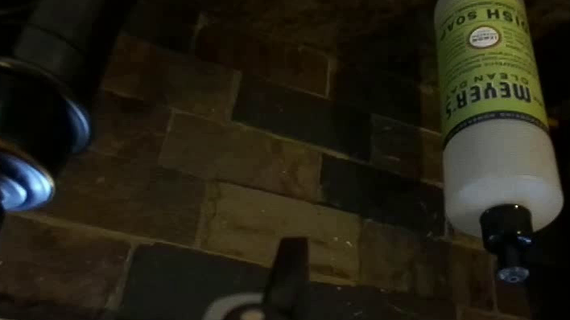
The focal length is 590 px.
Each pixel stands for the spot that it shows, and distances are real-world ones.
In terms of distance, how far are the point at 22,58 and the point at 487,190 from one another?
0.712 ft

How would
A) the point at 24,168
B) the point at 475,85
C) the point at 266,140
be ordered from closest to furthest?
the point at 24,168
the point at 475,85
the point at 266,140

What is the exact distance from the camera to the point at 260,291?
0.333m

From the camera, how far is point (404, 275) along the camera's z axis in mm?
369

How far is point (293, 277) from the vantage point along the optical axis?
0.132m

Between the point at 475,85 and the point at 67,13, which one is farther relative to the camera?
the point at 475,85

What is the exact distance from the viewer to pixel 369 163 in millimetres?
413

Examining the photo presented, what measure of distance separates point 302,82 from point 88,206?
7.03 inches

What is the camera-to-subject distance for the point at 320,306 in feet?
1.112

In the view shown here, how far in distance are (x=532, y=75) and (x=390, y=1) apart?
4.98 inches

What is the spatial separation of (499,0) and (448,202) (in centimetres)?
14.6

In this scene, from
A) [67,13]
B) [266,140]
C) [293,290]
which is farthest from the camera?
[266,140]

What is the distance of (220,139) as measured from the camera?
387 mm

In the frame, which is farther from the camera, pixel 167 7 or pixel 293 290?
pixel 167 7

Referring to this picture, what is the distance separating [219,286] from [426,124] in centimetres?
21.5

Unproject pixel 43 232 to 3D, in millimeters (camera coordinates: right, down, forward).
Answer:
(-124, 38, 320)

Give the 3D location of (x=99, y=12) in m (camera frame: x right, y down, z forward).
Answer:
(-0.080, -0.064, 0.276)

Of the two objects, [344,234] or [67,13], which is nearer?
[67,13]

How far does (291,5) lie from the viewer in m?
0.436

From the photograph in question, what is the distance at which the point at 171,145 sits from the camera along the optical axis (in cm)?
37.3

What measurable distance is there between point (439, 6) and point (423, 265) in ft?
0.583

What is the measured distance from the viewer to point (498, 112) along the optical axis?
0.313 meters

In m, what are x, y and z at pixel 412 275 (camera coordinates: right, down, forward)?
(0.082, 0.074, 0.370)
